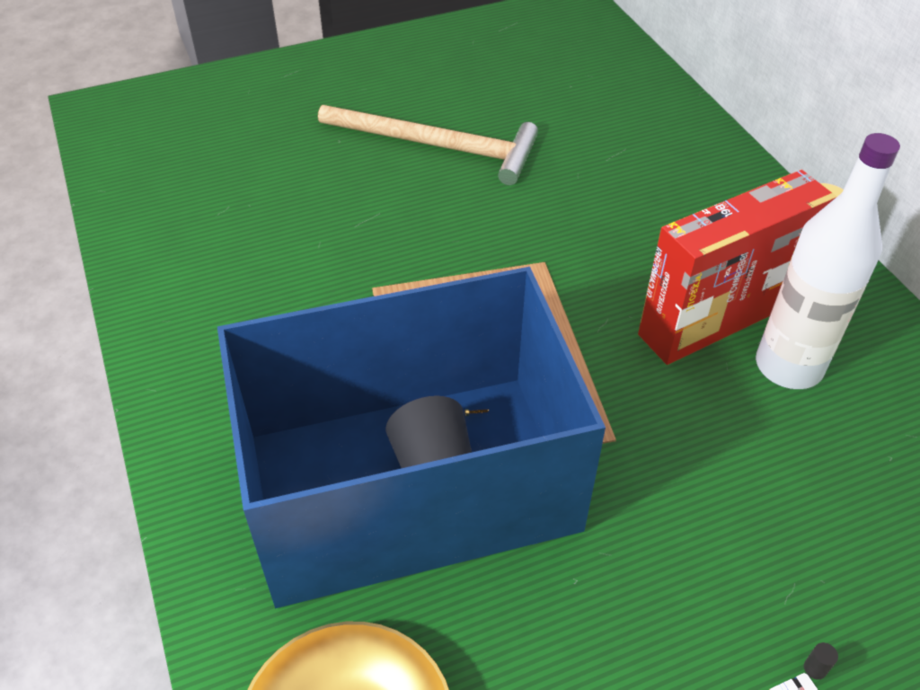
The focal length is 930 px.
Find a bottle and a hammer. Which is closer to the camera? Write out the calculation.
Bottle: pixel (827, 274), depth ≈ 89.9 cm
Hammer: pixel (441, 137), depth ≈ 129.0 cm
Depths: 89.9 < 129.0
Closer to the camera: bottle
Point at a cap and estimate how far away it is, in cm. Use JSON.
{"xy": [820, 660], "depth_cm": 79.0}
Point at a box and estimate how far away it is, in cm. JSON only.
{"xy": [726, 265], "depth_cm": 96.4}
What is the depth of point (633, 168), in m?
1.280
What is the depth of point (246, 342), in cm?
86.7
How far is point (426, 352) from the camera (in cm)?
94.7
